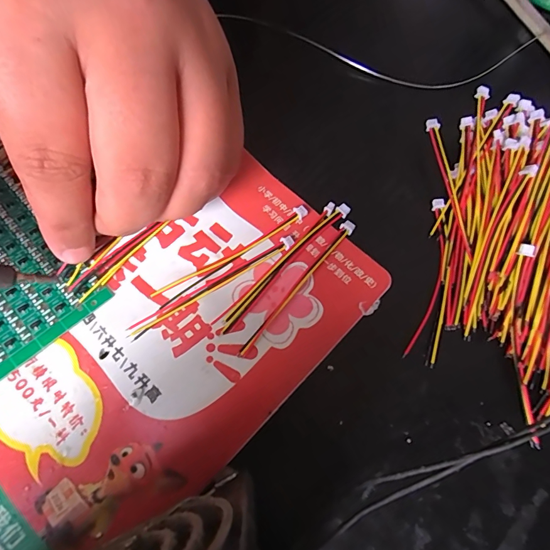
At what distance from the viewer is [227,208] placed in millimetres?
165

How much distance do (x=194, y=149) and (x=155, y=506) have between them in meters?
0.116

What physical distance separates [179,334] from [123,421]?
3.4 centimetres

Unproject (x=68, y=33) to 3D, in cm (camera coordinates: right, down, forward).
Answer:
(-5.2, -6.1, 9.5)

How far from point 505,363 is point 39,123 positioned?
17.6cm

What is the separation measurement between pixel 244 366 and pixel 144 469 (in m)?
0.047

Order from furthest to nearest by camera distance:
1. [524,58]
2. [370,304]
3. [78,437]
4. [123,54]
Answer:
[524,58] > [370,304] > [78,437] > [123,54]

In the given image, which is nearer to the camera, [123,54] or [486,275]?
[123,54]

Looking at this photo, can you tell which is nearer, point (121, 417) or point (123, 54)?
point (123, 54)

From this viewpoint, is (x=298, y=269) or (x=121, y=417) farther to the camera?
(x=298, y=269)

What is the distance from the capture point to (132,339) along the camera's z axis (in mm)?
139

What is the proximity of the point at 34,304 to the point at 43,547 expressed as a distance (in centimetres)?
8.1

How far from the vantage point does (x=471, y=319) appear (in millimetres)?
150

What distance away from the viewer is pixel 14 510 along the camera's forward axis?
0.121 metres

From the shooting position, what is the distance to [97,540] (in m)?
0.120

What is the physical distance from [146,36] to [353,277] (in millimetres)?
107

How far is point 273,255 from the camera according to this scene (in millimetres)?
157

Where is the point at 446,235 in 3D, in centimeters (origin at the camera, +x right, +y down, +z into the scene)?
(7.3, -1.7, 16.2)

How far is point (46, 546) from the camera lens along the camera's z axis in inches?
4.70

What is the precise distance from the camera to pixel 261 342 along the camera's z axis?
14.0cm

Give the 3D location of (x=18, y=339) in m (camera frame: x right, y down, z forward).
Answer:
(-0.094, 0.024, 0.139)

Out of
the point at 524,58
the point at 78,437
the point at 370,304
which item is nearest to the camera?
the point at 78,437

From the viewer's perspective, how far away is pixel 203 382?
0.133m
